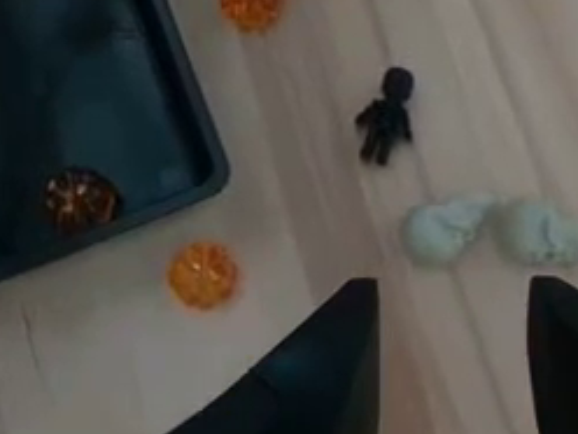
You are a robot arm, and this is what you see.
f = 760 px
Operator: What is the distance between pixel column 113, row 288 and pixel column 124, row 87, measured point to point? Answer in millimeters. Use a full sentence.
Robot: From pixel column 113, row 288 to pixel column 124, row 87 it is 73 millimetres.
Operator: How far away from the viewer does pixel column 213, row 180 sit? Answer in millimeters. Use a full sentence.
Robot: The image puts pixel column 213, row 180 at a depth of 221 millimetres.
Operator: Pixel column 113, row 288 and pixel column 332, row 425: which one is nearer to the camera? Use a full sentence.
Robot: Comparing pixel column 113, row 288 with pixel column 332, row 425, the nearer to the camera is pixel column 332, row 425.
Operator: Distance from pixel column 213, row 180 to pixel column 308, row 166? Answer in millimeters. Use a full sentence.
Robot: Measured point to point, pixel column 308, row 166 and pixel column 213, row 180 are 62 millimetres apart.
